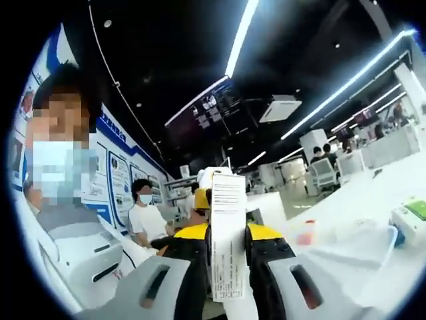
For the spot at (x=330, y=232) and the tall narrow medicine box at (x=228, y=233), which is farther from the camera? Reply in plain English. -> As for the spot at (x=330, y=232) and the tall narrow medicine box at (x=228, y=233), the farther away is the spot at (x=330, y=232).
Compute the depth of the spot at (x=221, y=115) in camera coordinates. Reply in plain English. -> The spot at (x=221, y=115) lies at roughly 800 mm from the camera.
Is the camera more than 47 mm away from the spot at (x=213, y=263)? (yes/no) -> yes
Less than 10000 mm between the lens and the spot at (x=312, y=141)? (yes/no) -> yes
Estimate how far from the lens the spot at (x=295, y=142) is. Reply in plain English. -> The spot at (x=295, y=142) appears at a camera distance of 5092 mm.
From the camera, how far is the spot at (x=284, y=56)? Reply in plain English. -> The distance from the camera to the spot at (x=284, y=56) is 1890 mm.
